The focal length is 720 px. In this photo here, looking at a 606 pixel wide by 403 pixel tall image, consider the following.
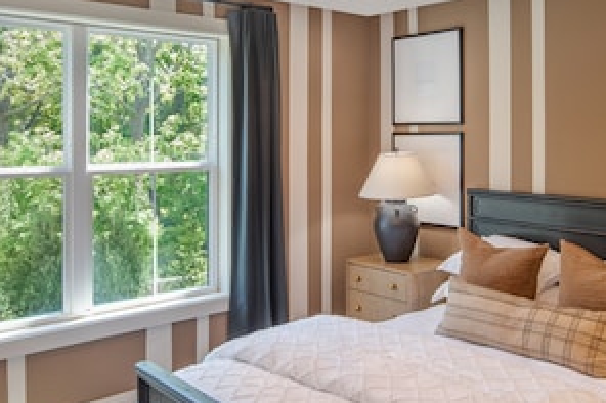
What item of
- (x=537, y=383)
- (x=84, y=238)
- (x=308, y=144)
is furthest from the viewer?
(x=308, y=144)

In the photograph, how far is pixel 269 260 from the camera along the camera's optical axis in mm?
4473

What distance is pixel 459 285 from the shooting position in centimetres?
324

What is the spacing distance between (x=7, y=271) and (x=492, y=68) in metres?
2.85

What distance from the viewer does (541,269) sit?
3418 mm

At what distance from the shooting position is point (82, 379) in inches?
157

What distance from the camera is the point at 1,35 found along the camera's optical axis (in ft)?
12.2

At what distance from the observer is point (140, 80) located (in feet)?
13.8

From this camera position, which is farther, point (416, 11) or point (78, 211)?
point (416, 11)

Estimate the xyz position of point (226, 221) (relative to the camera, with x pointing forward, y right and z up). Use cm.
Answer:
(447, -45, -13)

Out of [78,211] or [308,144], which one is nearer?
[78,211]

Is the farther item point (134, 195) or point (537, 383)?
point (134, 195)

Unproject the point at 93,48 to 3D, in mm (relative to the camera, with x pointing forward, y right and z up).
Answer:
(4014, -1088, 802)

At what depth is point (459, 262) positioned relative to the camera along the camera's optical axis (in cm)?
375

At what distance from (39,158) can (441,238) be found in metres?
2.39

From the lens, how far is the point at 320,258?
193 inches

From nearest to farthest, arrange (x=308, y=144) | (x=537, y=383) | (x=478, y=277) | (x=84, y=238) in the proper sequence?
(x=537, y=383)
(x=478, y=277)
(x=84, y=238)
(x=308, y=144)

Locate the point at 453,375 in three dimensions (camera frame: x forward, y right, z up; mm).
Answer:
(2536, 543, -627)

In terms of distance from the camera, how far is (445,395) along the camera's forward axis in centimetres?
234

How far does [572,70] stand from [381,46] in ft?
5.08

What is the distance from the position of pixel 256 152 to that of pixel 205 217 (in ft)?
1.70

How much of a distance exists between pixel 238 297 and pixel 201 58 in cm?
144

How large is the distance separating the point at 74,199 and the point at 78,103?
50cm
